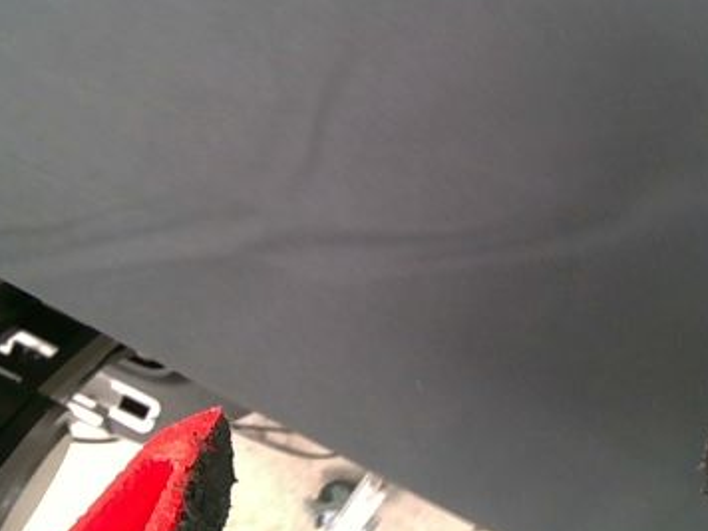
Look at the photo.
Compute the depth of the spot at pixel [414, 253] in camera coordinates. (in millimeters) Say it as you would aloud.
two hundred seven millimetres
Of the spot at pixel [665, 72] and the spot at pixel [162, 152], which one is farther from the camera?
the spot at pixel [162, 152]
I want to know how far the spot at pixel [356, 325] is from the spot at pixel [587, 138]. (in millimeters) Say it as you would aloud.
eighty-three millimetres
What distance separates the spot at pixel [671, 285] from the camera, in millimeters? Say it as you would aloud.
one hundred ninety-eight millimetres
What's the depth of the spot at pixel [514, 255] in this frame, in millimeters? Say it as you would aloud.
two hundred two millimetres
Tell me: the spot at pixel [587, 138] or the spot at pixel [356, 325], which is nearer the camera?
the spot at pixel [587, 138]
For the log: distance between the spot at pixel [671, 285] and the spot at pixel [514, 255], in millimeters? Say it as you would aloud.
forty-two millimetres
